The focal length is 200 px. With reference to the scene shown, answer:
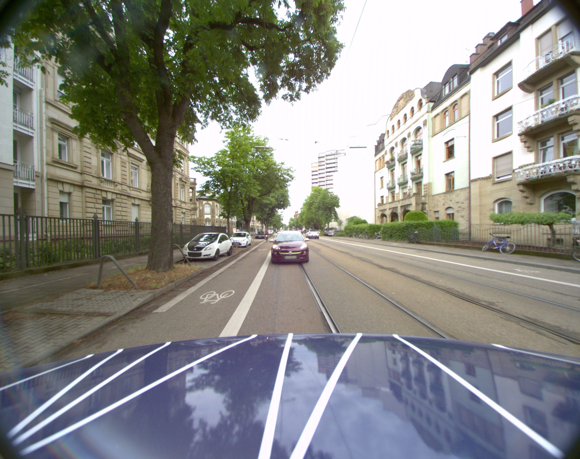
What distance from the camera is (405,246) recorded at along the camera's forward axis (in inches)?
682

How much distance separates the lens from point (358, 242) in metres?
24.7

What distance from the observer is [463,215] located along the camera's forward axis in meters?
20.1

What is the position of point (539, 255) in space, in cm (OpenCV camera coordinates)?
(1139, 108, 933)

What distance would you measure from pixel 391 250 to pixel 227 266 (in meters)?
11.8

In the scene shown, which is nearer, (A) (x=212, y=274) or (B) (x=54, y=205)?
(A) (x=212, y=274)

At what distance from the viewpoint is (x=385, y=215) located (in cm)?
3361

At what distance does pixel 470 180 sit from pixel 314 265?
1976 centimetres

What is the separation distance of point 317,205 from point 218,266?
156ft

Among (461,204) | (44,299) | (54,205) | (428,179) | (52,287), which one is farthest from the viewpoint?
(428,179)

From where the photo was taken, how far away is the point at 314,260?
1045 cm

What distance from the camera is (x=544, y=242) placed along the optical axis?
1353cm

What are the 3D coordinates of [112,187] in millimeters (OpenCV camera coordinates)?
(-14769, -3618, 16867)

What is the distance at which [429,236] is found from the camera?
1888 centimetres

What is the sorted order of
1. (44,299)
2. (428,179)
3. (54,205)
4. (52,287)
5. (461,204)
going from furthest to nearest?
(428,179) > (461,204) > (54,205) > (52,287) > (44,299)

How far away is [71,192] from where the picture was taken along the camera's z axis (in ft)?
44.9

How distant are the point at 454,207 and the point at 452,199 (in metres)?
0.96

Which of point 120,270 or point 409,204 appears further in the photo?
point 409,204

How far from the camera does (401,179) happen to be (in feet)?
97.9

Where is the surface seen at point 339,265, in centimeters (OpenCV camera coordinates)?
(218, 150, 913)

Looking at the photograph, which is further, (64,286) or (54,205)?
(54,205)

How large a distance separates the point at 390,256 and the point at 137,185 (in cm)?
2337

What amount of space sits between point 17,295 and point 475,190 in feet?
91.2
